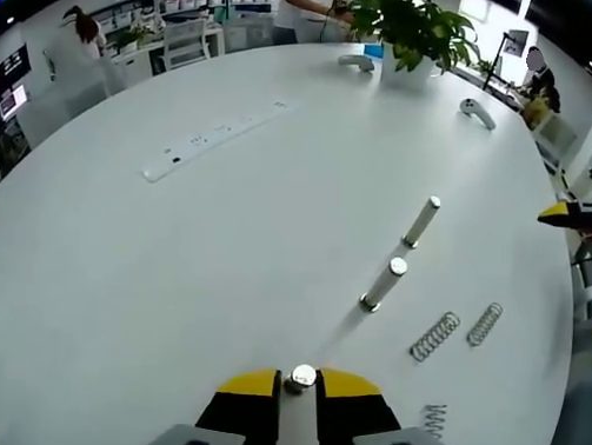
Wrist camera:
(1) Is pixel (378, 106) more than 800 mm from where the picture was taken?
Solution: no
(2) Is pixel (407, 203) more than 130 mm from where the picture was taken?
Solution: yes
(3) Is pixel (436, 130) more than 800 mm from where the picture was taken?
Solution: no
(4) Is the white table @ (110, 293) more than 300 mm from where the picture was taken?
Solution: no
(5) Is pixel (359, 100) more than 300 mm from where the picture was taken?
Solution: yes
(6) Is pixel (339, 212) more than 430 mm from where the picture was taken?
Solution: no
